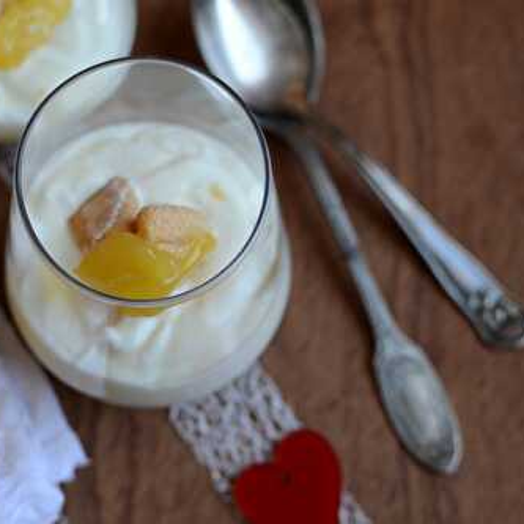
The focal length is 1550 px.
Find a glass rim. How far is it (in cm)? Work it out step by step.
Position in the image: (195, 287)
Edges: (85, 293), (205, 73)
Size in the image = √((205 − 85)² + (293 − 73)²) = 251 px
Physical size ≈ 6.0 cm
Depth = focal length × physical size / size in the image = 1550 × 6.0 / 251 = 37.1 cm
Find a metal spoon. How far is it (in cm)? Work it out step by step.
Position in the image: (392, 345)
Edges: (295, 125), (449, 471)
Size in the image = √((449 − 295)² + (471 − 125)²) = 379 px
Physical size ≈ 10.4 cm
Depth = focal length × physical size / size in the image = 1550 × 10.4 / 379 = 42.5 cm
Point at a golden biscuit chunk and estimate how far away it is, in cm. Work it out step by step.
Position in the image: (172, 227)
Edges: (136, 222), (211, 232)
Size in the image = √((211 − 136)² + (232 − 222)²) = 76 px
Physical size ≈ 1.9 cm
Depth = focal length × physical size / size in the image = 1550 × 1.9 / 76 = 38.8 cm
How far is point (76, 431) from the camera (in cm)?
42.6
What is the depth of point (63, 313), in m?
0.389
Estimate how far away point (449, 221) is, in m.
0.443
